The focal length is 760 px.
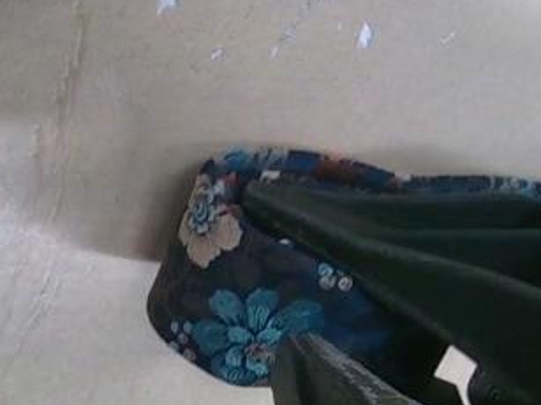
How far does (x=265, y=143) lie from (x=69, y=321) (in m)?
0.079

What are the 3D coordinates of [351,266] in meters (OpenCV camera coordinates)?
(0.018, 0.015, 0.182)

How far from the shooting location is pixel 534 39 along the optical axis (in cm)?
29.0

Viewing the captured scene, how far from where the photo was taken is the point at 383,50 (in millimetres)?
248

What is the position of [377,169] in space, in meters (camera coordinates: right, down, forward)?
(0.034, -0.010, 0.256)

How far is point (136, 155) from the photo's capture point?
0.207 meters

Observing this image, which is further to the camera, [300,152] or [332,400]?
[300,152]

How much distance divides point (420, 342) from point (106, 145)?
3.83 inches

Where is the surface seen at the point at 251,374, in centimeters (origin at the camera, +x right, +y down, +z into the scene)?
(-0.5, 4.3, 19.0)

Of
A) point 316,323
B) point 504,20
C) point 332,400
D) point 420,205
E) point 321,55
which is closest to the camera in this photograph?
point 332,400

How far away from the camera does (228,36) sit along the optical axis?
21.1 cm

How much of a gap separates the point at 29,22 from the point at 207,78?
54 millimetres

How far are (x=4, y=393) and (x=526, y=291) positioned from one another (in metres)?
0.142

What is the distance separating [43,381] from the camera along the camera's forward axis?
0.217m

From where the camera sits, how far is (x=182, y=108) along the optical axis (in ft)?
0.690

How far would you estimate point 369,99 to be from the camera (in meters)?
0.252

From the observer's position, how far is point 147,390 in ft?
0.796

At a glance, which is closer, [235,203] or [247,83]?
[235,203]

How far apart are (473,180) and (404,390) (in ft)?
0.355

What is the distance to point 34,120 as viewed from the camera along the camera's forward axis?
18.5 cm

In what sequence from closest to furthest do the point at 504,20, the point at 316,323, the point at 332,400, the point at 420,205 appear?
the point at 332,400, the point at 316,323, the point at 420,205, the point at 504,20

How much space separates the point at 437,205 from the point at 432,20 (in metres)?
0.074
